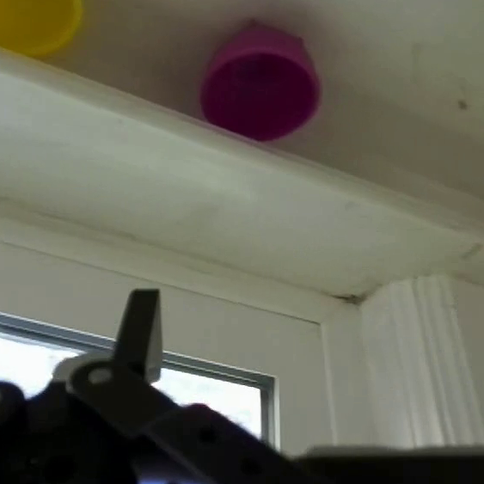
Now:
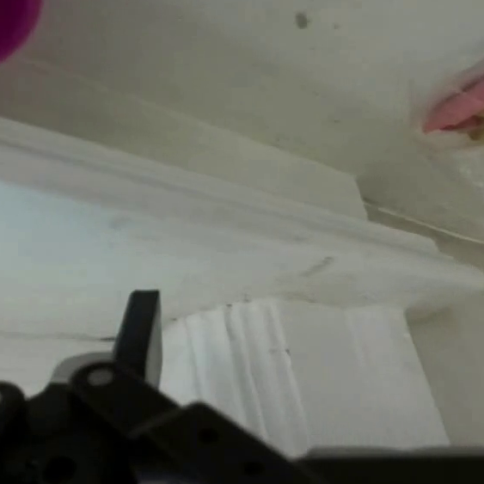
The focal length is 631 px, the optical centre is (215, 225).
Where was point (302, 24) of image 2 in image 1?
[463, 107]
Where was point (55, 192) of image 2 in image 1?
[321, 185]
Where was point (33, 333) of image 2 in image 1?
[297, 284]
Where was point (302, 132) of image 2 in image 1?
[473, 178]
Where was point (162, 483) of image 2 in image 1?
on the gripper
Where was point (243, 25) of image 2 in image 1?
[425, 109]
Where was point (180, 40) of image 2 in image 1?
[387, 119]
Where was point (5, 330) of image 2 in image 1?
[282, 278]
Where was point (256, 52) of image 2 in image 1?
[435, 124]
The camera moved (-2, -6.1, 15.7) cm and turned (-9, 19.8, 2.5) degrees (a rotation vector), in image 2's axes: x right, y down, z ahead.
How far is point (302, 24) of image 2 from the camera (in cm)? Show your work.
In image 1: (463, 107)
Lens distortion: small
Without the rotation = (463, 107) rotated by (9, -19.8, -2.5) degrees = (231, 6)
Shift in x = 231 - 302 = -71 px
Pixels from centre = 231 - 215 = 16 px
Depth = (focal length * move right - pixels from centre * move ahead) / shift = (631 * (-2) - 16 * 15.7) / (-71) = (-1262 - 251.2) / (-71) = -1513.2 / (-71) = 21.3 cm
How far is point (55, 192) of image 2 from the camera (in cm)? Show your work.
In image 1: (321, 185)
Lens distortion: small
Without the rotation = (321, 185) rotated by (9, -19.8, -2.5) degrees = (96, 83)
Shift in y = 83 - 192 = -109 px
Pixels from centre = 83 - 225 = -142 px
Depth = (focal length * move down - pixels from centre * move ahead) / shift = (631 * (-6.1) - (-142) * 15.7) / (-109) = (-3849.1 - (-2229.4)) / (-109) = -1619.7 / (-109) = 14.9 cm
